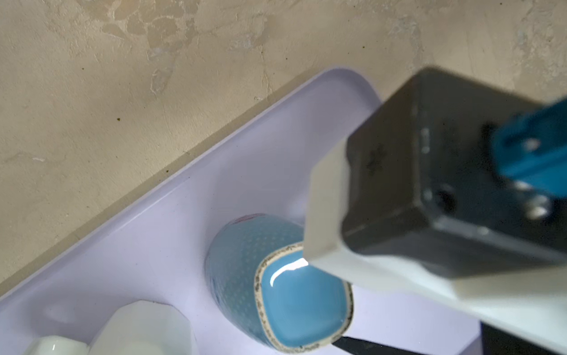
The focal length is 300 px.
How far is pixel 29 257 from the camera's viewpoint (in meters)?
0.19

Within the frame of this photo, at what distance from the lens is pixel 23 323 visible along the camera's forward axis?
18.2cm

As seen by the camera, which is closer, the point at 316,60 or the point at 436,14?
the point at 316,60

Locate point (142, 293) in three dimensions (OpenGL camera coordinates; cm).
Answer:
(-11.0, -8.5, -21.2)

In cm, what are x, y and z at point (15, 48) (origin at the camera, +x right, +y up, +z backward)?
(-21.3, 9.8, -21.1)

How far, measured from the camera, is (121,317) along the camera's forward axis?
0.605 ft

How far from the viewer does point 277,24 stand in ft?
0.94

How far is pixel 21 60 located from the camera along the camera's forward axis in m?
0.21

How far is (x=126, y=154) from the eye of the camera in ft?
0.74

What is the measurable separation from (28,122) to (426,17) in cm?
36.6

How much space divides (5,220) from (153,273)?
120mm

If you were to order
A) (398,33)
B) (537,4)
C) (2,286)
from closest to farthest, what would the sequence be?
(2,286) → (398,33) → (537,4)

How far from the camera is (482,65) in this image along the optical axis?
0.35 metres

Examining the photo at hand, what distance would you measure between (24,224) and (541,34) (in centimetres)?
50.6

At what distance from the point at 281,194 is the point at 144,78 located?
14.6 centimetres

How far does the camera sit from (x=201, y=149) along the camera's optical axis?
24.8 centimetres

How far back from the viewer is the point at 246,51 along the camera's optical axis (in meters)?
0.27

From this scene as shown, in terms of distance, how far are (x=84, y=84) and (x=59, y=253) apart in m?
0.13

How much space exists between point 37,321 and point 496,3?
49.4cm

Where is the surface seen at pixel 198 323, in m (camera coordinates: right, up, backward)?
(-0.068, -0.109, -0.223)

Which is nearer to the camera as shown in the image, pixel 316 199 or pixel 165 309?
pixel 316 199

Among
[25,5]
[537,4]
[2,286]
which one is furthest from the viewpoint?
[537,4]
